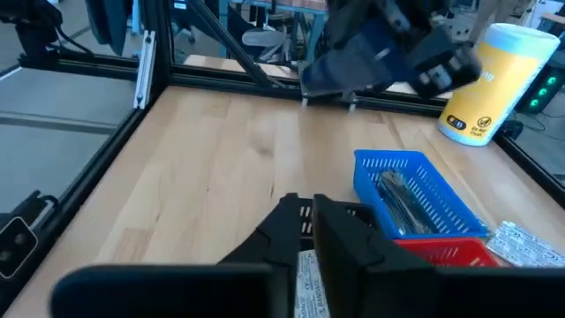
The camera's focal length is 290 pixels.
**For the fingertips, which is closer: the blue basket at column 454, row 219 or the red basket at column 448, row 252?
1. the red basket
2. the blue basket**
1. the red basket

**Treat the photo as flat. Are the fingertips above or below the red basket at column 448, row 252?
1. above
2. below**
1. above

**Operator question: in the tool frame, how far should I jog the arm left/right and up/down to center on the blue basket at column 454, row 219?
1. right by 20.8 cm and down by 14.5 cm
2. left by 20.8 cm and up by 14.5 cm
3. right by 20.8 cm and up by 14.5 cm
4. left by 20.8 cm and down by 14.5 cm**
1. right by 20.8 cm and down by 14.5 cm

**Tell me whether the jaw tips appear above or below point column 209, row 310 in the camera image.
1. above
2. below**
1. above

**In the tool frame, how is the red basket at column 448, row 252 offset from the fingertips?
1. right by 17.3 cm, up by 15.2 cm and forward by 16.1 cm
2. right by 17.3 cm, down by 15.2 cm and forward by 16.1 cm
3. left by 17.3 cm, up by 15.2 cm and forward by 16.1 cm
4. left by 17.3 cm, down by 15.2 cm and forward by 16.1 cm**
2. right by 17.3 cm, down by 15.2 cm and forward by 16.1 cm

